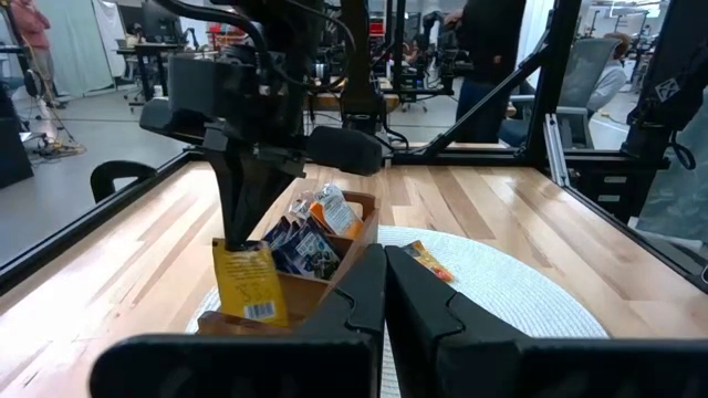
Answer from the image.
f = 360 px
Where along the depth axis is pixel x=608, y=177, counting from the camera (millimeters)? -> 752
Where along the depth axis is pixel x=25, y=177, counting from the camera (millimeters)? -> 2951
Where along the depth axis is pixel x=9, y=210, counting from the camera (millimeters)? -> 2399
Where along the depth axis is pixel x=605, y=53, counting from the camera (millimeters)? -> 2110
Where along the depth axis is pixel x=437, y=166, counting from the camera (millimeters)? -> 757
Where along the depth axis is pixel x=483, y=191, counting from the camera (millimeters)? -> 626
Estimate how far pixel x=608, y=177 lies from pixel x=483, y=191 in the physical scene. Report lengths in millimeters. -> 338
